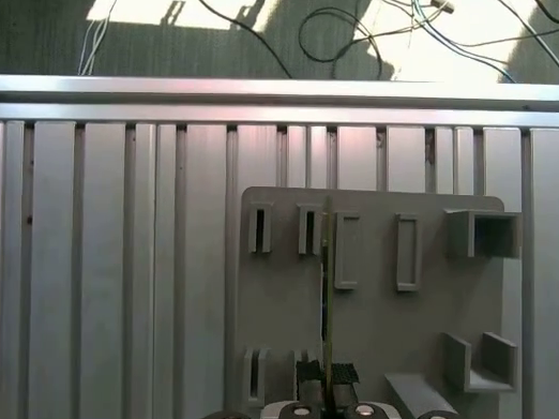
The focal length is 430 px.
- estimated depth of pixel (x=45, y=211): 13.3 inches
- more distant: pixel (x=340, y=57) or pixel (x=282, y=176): pixel (x=340, y=57)
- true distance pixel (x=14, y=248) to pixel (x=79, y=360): 4.0 inches
